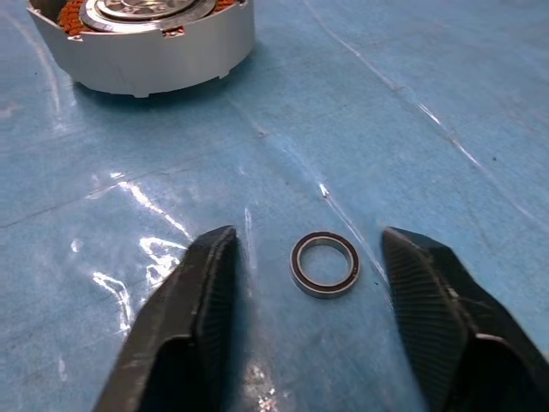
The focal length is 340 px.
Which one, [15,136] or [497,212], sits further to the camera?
[15,136]

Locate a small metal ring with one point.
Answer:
[325,264]

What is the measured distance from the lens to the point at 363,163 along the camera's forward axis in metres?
0.13

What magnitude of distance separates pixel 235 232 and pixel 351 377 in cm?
5.1

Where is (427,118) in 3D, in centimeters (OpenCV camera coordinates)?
(6.8, -3.8, 14.5)

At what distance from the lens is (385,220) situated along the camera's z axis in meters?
0.11

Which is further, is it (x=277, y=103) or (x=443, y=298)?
(x=277, y=103)

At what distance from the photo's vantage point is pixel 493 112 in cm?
14.7

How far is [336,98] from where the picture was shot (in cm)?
15.3

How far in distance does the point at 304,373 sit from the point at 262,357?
0.036 ft

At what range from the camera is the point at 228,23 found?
0.14m

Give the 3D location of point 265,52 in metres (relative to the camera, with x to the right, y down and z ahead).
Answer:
(-0.003, -0.081, 0.178)

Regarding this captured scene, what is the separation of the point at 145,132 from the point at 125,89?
18 millimetres

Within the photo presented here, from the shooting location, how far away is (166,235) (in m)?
0.11

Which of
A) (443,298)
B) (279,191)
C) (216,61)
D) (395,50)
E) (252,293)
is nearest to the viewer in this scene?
(443,298)

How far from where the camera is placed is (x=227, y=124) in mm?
141

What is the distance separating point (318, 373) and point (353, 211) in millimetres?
53

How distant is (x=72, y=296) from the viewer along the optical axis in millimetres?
95
